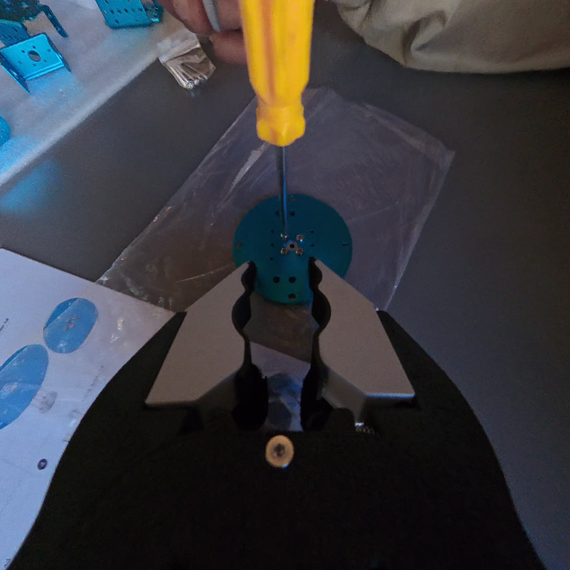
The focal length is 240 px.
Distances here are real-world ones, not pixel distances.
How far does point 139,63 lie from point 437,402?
344 mm

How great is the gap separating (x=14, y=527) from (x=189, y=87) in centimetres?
32.4

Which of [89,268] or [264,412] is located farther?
[89,268]

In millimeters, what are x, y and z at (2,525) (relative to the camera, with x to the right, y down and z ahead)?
(-147, 125, 124)

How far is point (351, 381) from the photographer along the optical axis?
68 millimetres

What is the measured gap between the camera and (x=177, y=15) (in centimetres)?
9.7

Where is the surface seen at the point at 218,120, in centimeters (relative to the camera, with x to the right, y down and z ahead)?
(-5.7, -14.1, 20.6)

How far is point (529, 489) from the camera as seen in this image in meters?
0.120

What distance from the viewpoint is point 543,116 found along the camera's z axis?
0.190 m

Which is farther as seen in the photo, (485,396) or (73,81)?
(73,81)

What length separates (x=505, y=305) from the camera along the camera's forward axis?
0.485 ft

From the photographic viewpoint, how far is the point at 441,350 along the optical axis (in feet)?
0.466

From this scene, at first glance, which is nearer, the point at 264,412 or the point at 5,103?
the point at 264,412

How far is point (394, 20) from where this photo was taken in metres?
0.191

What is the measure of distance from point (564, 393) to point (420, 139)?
0.622 ft

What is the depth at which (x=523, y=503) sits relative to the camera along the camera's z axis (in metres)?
0.119

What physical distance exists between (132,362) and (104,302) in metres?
0.116

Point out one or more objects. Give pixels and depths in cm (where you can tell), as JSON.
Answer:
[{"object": "round blue perforated metal disc", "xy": [291, 243], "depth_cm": 16.0}, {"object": "yellow-handled screwdriver", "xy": [279, 71], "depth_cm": 6.1}, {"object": "clear plastic bag", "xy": [370, 191]}]
